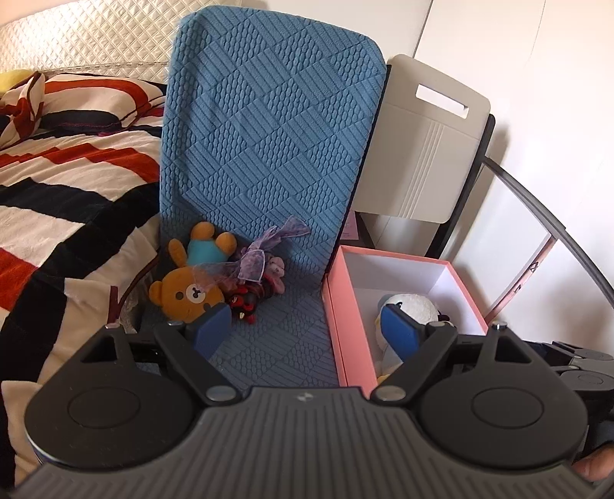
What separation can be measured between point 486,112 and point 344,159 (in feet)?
1.30

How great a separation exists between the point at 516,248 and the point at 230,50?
0.75 metres

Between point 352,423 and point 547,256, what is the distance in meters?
0.70

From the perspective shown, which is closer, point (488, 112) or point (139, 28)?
point (488, 112)

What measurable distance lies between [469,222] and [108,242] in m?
0.89

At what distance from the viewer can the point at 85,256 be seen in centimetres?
34.3

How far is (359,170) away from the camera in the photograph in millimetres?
548

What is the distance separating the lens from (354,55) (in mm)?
402

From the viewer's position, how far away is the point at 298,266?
63.1 centimetres

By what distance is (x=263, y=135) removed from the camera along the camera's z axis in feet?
1.54

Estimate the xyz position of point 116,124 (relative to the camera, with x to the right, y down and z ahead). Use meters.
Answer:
(-0.568, -0.352, 0.658)

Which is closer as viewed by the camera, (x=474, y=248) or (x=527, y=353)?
(x=527, y=353)

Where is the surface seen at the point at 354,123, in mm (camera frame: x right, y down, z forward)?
(81, -208, 467)

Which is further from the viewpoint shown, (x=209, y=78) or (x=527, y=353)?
(x=209, y=78)

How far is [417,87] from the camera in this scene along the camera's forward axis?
48.6 cm

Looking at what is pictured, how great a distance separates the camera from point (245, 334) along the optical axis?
52.6 cm

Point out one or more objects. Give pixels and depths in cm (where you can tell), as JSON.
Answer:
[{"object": "blue textured seat cover", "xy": [269, 154], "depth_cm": 48.8}, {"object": "pink plush", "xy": [276, 271], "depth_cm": 58.1}, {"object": "brown bear plush", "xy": [188, 294], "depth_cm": 45.9}, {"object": "pink box", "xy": [347, 326], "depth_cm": 49.9}, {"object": "white duck plush", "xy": [413, 307]}, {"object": "red-black toy", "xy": [250, 298], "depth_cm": 53.2}]

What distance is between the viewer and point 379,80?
424mm
